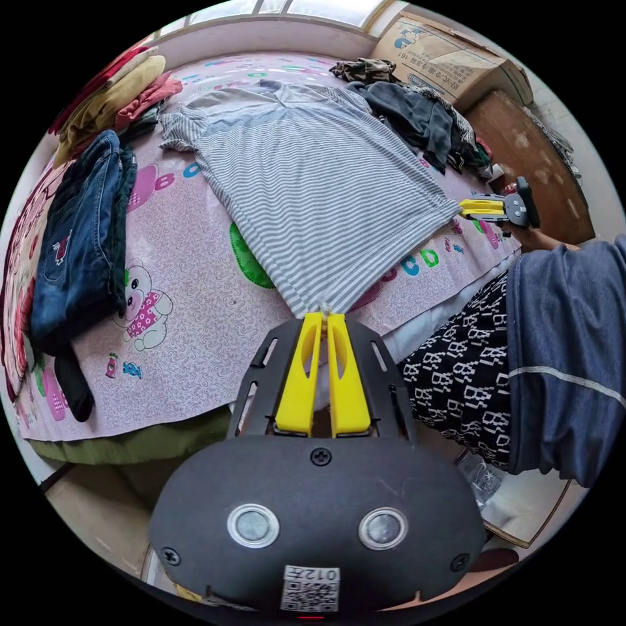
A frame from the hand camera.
Roughly how far is the bed at pixel (x=189, y=339) from the point at (x=377, y=411) in the actual scene? Report lengths in cm. Leave out the unit.
Answer:
25.2
